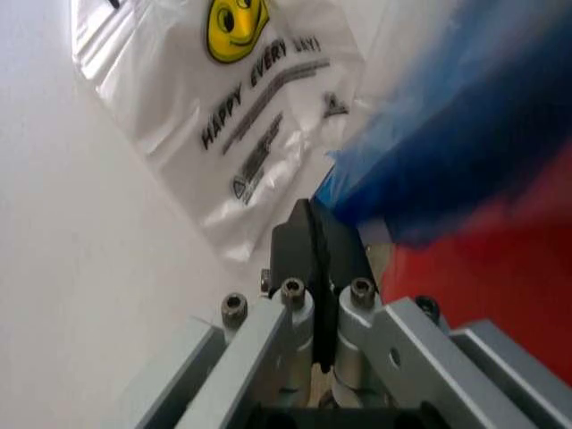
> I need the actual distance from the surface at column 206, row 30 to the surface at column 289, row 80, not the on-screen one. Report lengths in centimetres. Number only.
11.7
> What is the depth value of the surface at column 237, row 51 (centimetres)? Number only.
33.1
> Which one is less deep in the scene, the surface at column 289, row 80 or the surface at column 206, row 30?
surface at column 206, row 30
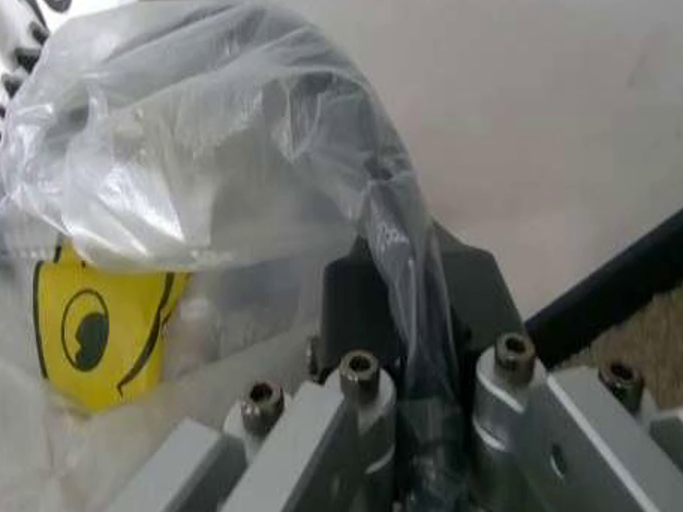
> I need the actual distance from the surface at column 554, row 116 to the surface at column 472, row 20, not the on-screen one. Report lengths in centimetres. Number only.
8.6
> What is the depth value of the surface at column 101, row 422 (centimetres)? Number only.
16.9
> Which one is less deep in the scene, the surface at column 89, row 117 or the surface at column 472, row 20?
surface at column 89, row 117
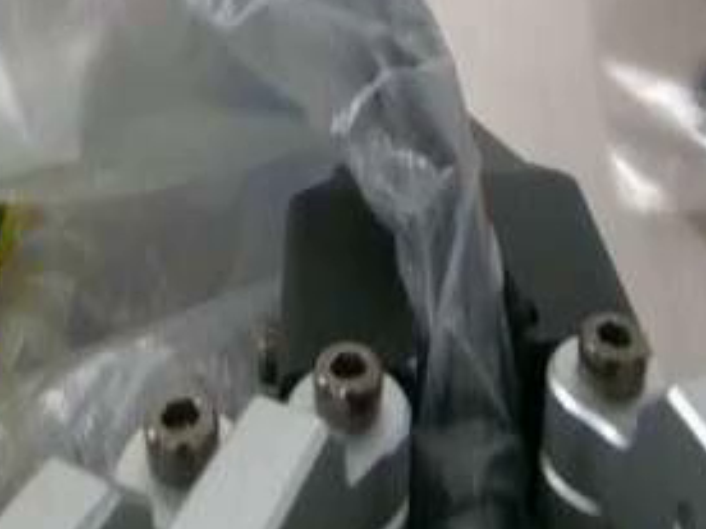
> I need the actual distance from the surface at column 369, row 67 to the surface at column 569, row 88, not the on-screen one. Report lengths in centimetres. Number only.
44.1
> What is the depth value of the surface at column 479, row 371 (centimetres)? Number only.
10.2
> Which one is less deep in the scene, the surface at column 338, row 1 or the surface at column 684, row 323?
surface at column 338, row 1
